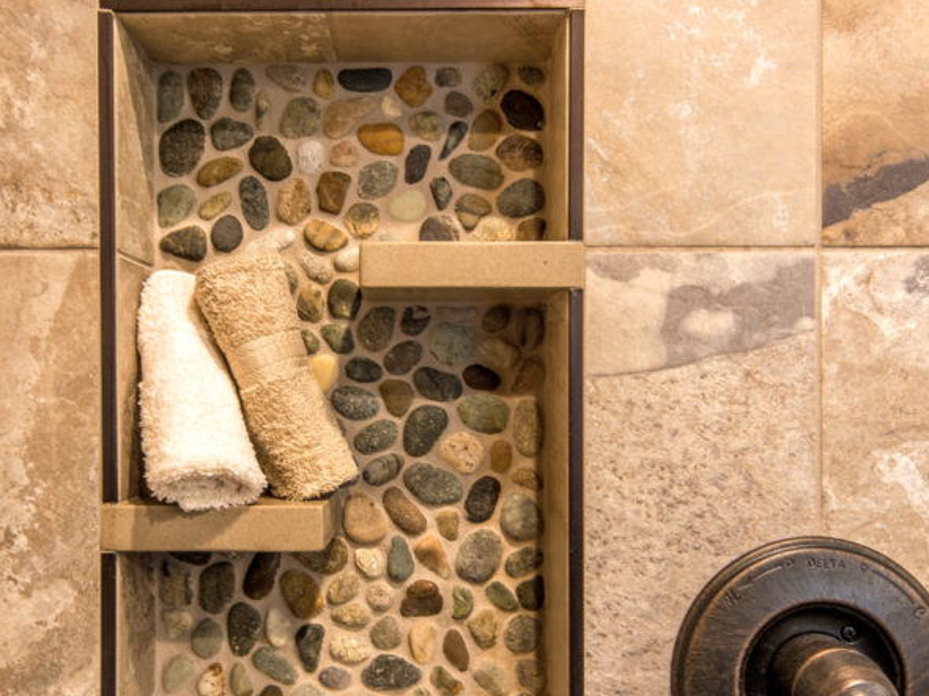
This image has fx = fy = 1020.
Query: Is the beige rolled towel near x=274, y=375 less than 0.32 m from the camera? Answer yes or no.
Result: No
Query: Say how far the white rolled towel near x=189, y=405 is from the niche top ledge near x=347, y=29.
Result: My estimate is 0.260 m.
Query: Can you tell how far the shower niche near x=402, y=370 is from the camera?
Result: Its depth is about 0.702 m.
